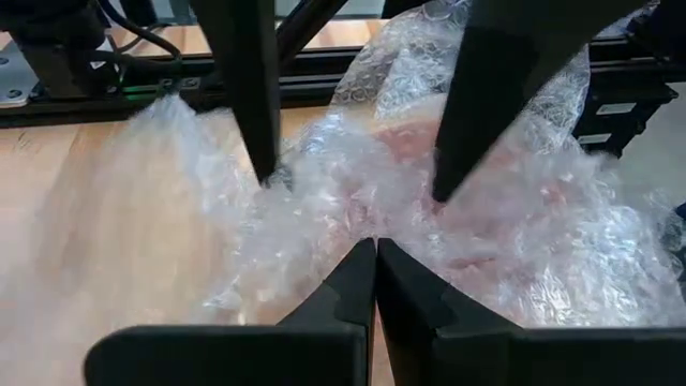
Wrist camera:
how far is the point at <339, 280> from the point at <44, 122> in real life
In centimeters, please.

That's roughly 35.2 cm.

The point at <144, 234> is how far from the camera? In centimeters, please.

The point at <144, 234> sits about 23.3 cm away.

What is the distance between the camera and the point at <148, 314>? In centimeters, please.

The depth is 19.8 cm.

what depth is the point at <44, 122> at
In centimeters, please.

Somewhere near 29.8 cm.

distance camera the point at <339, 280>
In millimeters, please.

I'd estimate 76 mm.

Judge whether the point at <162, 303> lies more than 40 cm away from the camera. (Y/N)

N

